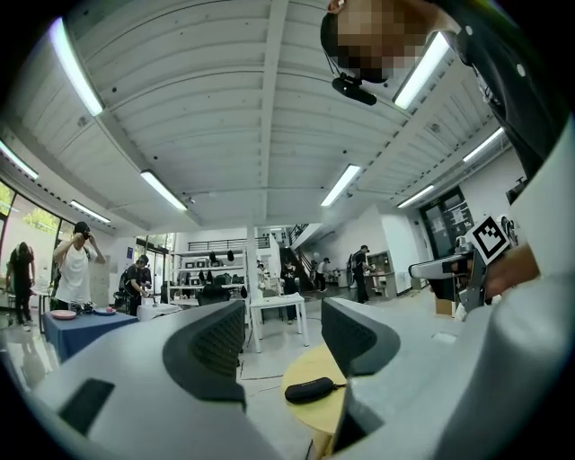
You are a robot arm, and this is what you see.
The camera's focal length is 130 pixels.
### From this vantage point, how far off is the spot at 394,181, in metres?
2.945 metres.

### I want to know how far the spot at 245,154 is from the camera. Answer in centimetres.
188.6 centimetres.

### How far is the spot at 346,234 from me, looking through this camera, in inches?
202.7 inches.

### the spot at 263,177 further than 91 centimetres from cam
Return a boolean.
True

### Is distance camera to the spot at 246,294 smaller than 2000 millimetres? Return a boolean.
False

